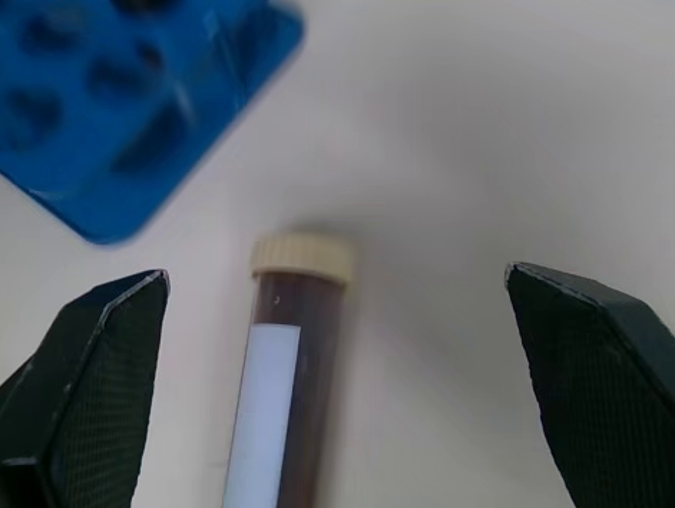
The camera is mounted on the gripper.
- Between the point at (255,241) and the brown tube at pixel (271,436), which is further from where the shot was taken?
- It's the point at (255,241).
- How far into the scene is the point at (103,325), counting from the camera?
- That's 71 mm.
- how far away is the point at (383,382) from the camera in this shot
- The point at (383,382) sits about 186 mm away.
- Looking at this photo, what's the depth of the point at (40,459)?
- Approximately 55 mm.
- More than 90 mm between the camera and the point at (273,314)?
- Yes
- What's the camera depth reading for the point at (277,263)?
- Estimated at 189 mm.
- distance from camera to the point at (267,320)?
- It's 181 mm away.
